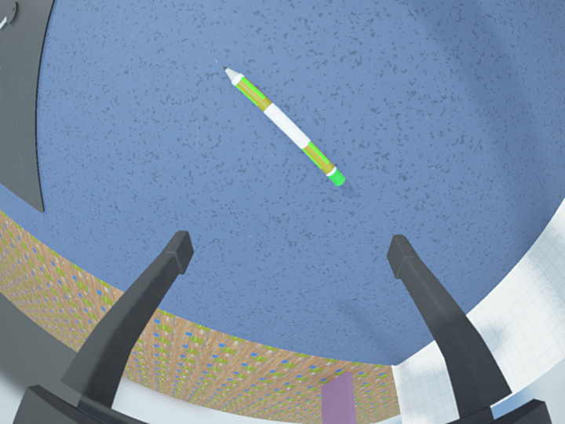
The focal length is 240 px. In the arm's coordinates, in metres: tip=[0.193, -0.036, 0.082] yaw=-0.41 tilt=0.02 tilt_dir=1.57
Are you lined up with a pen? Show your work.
Pen: at (286, 125)
Where the gripper would land: (292, 188)
Gap right in the image ≈ -0.004 m
Gap up in the image ≈ 0.047 m
Image right, in the arm's axes = (cos(yaw), sin(yaw)) = (cos(-0.41), sin(-0.41)) = (0.917, -0.399)
Image up, in the arm's axes = (-sin(yaw), cos(yaw)) = (0.399, 0.917)
Move = gap right · image right + gap up · image up = -0.004 · (0.917, -0.399) + 0.047 · (0.399, 0.917) = (0.015, 0.045) m
Goal = tip + move = (0.193, -0.036) + (0.015, 0.045) = (0.208, 0.009) m
Length of the move = √(0.015² + 0.045²) = 0.047 m
Lined up (within 0.02 m)? 0.047 ≥ 0.02, so no
